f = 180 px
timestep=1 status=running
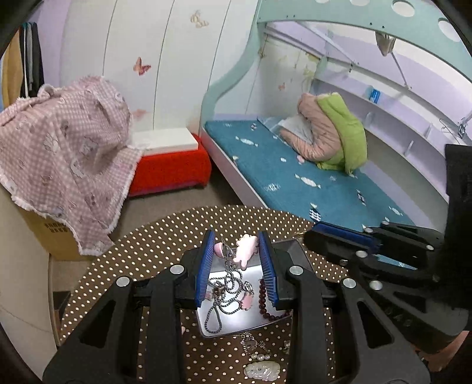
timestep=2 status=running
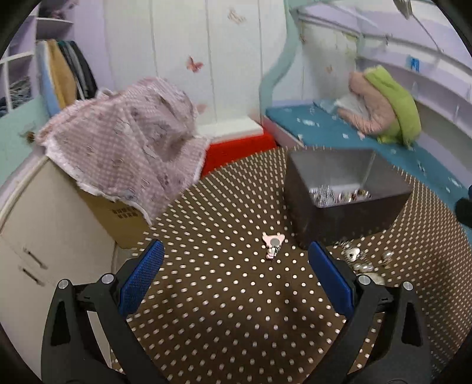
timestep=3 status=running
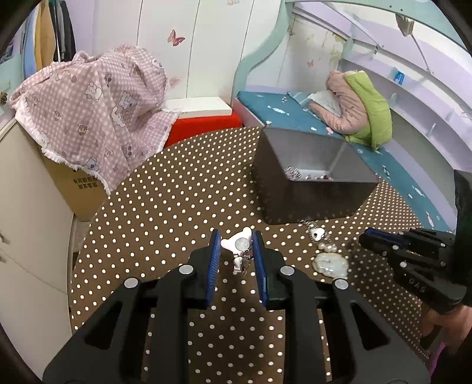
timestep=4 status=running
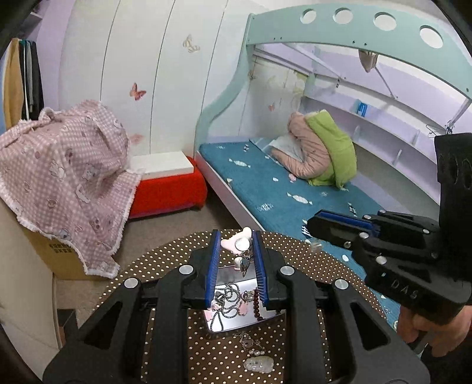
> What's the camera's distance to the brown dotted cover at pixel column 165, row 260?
29.6 centimeters
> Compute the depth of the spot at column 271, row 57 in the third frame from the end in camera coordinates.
113.0 centimeters
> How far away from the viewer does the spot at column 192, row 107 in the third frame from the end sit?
101.5 centimeters
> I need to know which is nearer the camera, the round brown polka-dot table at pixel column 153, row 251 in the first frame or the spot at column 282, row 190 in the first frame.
the round brown polka-dot table at pixel column 153, row 251 in the first frame
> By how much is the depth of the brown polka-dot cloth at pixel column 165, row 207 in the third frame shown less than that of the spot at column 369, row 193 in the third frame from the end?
3.6 centimeters
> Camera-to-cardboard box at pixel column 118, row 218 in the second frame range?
80.9 centimeters
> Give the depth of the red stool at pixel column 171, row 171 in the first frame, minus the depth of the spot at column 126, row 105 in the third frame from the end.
62.4 centimeters
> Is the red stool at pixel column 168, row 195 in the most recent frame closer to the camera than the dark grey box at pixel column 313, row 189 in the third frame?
no
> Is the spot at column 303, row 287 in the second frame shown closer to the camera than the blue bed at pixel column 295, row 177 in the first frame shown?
yes
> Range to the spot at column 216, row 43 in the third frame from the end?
98.2 centimeters
